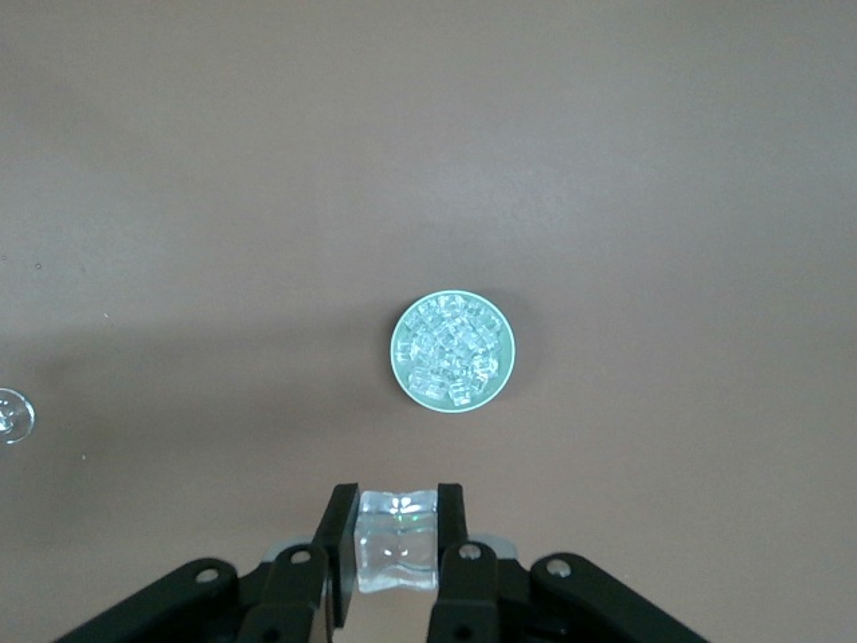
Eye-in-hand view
Width of the green bowl located at (454, 351) please. Answer in cm. Return JSON. Answer: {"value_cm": 13.7}
Report the depth value at the green bowl located at (454, 351). Answer in cm. Return JSON. Answer: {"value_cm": 58.2}
